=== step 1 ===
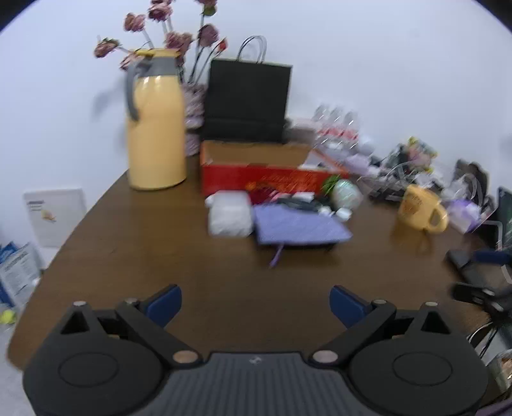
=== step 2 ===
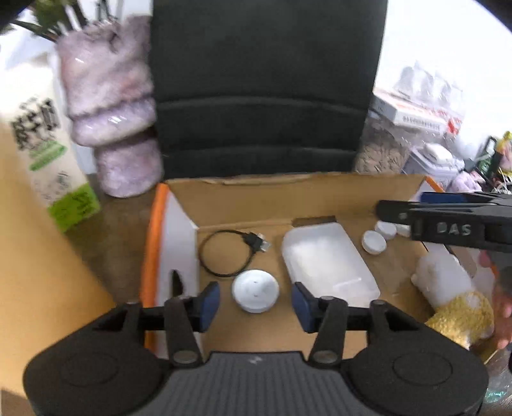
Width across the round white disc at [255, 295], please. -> Around 42 mm
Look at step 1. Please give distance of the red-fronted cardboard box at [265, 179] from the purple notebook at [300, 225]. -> Around 161 mm
